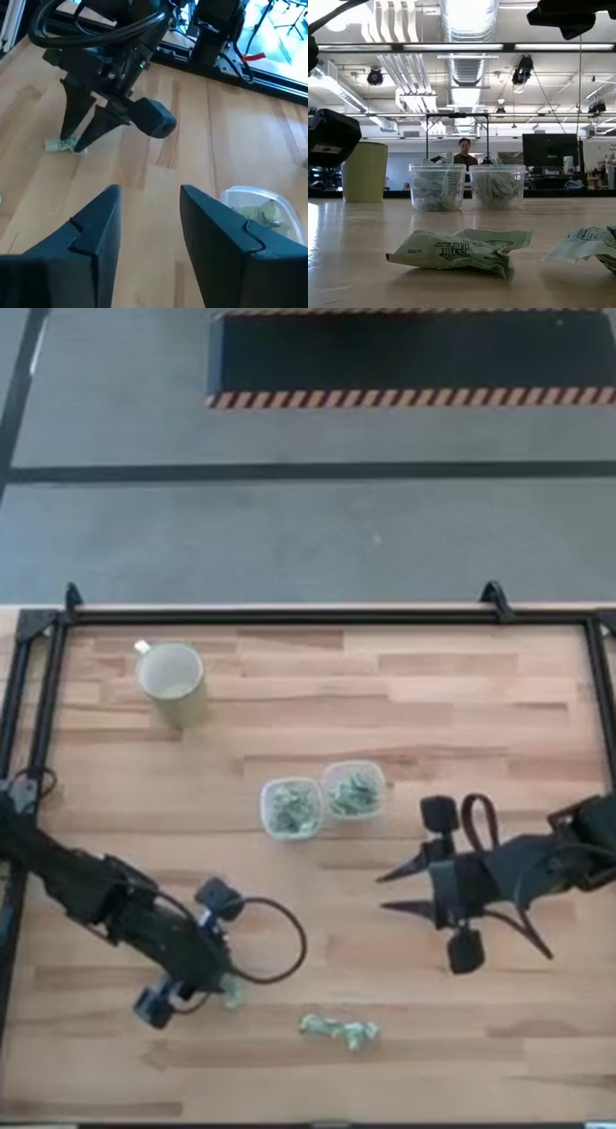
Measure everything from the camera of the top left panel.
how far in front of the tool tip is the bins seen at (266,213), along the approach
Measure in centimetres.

15.7 centimetres

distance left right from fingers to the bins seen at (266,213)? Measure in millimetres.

right by 134 millimetres

